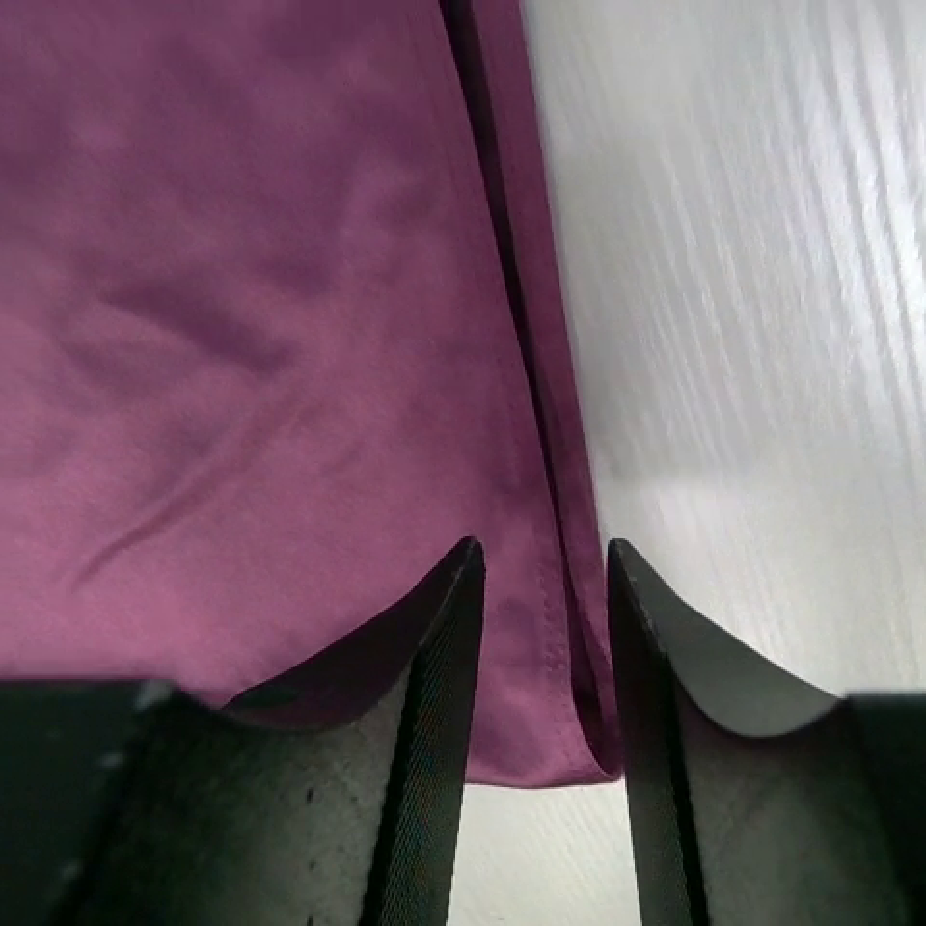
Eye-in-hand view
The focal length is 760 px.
does the cloth at (236, 390) fall within 2 in of gripper tips
no
